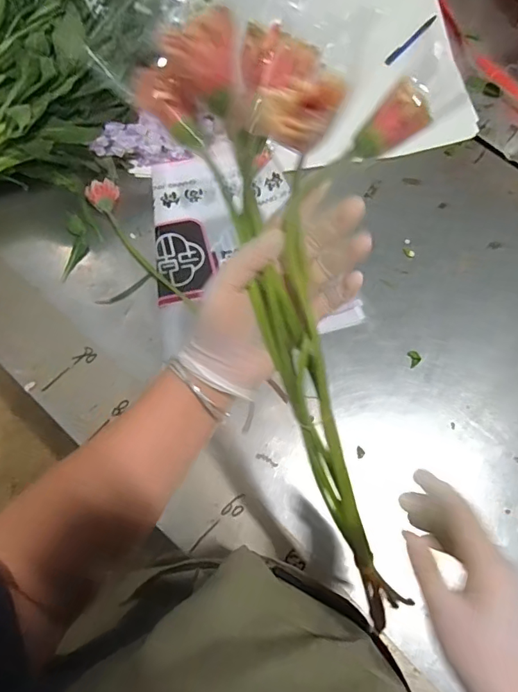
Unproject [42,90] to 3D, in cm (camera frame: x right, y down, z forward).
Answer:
(-29.2, -34.5, 66.5)

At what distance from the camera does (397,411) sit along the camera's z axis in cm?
67.4

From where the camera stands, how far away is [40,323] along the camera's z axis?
2.335 feet

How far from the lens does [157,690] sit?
216 millimetres

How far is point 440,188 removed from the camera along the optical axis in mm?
799

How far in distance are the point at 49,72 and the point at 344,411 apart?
609 mm

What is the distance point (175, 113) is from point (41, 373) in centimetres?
50.2

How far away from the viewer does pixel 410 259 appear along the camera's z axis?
0.753 metres

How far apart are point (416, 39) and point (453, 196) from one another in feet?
1.154

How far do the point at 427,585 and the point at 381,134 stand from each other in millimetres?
288

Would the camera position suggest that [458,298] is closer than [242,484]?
No

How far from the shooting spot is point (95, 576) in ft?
1.094

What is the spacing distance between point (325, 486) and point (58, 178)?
2.253 ft

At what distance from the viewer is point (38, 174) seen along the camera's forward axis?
2.576 ft

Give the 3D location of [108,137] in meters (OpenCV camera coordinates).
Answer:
(-0.235, -0.326, 0.764)

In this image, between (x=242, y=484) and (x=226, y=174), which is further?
(x=226, y=174)

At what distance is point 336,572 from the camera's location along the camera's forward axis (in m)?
0.583

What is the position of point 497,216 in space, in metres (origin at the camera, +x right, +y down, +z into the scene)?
(0.389, -0.211, 0.777)

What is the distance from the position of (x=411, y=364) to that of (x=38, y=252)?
587 millimetres

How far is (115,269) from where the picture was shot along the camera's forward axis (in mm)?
744

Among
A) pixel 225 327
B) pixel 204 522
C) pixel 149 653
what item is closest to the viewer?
pixel 149 653

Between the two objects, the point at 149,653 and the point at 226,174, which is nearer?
the point at 149,653

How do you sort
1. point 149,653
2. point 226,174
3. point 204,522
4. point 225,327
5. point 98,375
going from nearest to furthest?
point 149,653 → point 225,327 → point 204,522 → point 98,375 → point 226,174
